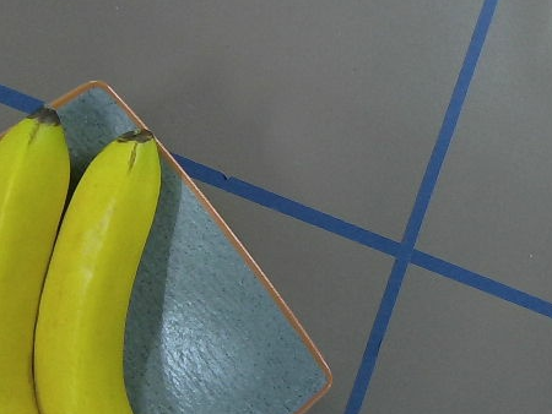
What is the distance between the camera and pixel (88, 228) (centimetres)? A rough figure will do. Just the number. 27
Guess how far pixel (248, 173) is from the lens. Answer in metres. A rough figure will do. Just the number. 0.37
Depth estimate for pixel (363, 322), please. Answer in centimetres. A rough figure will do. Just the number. 39
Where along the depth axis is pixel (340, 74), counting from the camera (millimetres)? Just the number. 383
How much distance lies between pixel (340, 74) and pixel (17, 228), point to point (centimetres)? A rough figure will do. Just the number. 22
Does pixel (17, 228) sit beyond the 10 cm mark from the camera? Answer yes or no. yes
